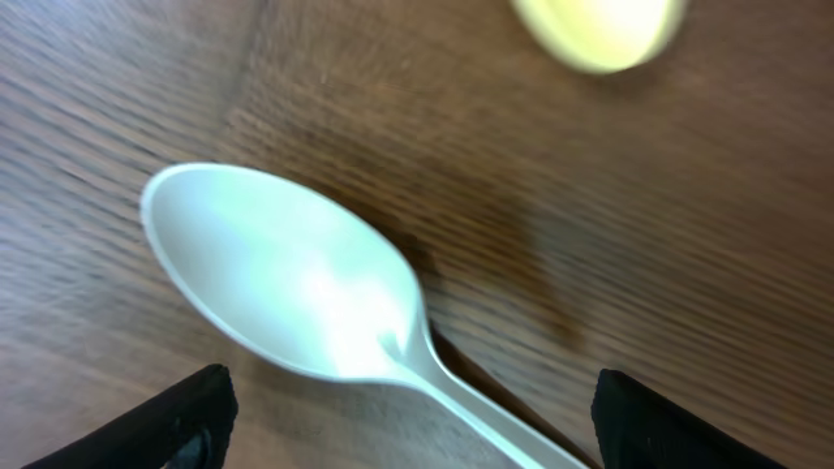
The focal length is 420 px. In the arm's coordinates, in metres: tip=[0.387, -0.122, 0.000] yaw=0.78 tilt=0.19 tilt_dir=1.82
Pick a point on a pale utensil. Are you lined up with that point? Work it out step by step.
Pale utensil: pixel (291, 274)
Where the gripper would land: (411, 384)
Offset right in the picture ≈ -0.026 m
Offset up in the picture ≈ 0.027 m
Picture right, in the arm's axes = (cos(yaw), sin(yaw)) = (cos(0.78), sin(0.78)) = (0.711, 0.703)
Picture up, in the arm's axes = (-sin(yaw), cos(yaw)) = (-0.703, 0.711)
Move = offset right * picture right + offset up * picture up = -0.026 * (0.711, 0.703) + 0.027 * (-0.703, 0.711) = (-0.037, 0.001) m
New position = tip + move = (0.387, -0.122) + (-0.037, 0.001) = (0.350, -0.121) m
Distance to move = sqrt((-0.037)^2 + 0.001^2) = 0.037 m
Lined up (within 0.02 m)? 0.037 >= 0.02, so no
